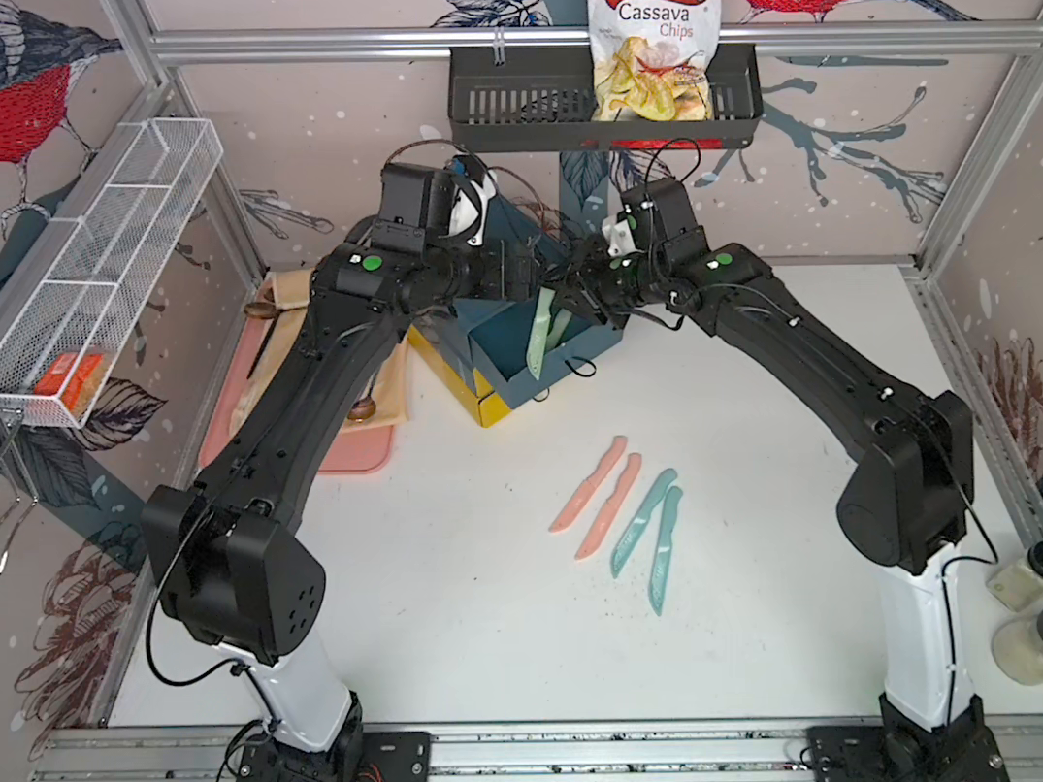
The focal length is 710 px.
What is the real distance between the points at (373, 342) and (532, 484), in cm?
48.1
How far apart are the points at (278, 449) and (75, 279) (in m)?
0.46
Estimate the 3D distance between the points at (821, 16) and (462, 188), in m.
0.63
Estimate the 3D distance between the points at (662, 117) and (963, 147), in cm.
57.0
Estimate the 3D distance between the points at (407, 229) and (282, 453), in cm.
22.4
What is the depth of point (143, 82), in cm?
96.2
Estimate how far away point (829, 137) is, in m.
1.13
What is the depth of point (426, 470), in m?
0.98
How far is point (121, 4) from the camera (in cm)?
88.3
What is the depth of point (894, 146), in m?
1.13
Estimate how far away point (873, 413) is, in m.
0.54
